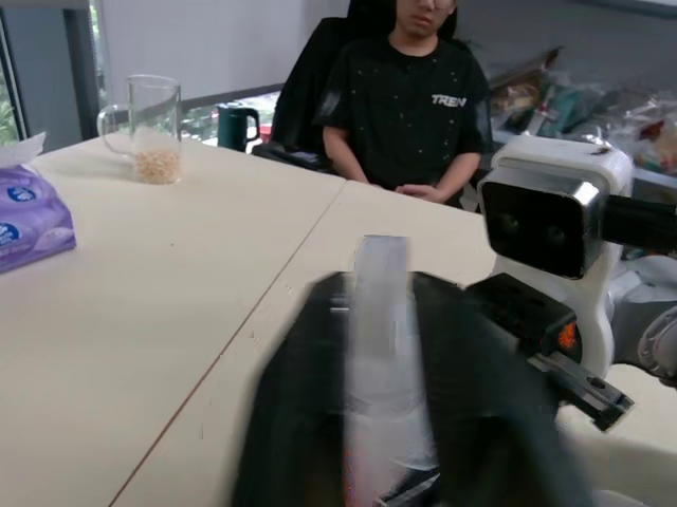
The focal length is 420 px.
Prompt: quick q: the surface at column 8, row 293 under 500 millimetres from the cam?
Response: Yes

Prompt: Next, the distance between the surface at column 298, row 114 and the person at pixel column 408, row 100. Report lengths in mm. No need to be exact. Don't use digits.
Response: Three hundred thirteen millimetres

Prompt: Which of these two is further from the camera: the surface at column 63, row 221, the person at pixel column 408, row 100?
Response: The person at pixel column 408, row 100

Prompt: depth of the surface at column 117, row 490
Report lengths in mm. No need to be exact. Don't use digits.
Response: Two hundred eleven millimetres

Prompt: Looking at this photo, what's the depth of the surface at column 298, row 114 in mm? No need to be exact. Don't use digits.
Response: One thousand one hundred sixty millimetres

